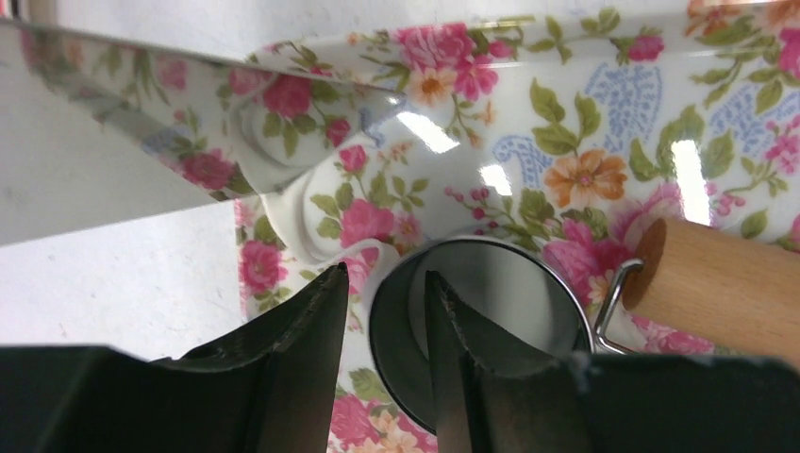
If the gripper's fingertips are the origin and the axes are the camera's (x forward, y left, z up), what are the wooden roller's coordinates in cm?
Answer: (-4.3, -9.0, 0.3)
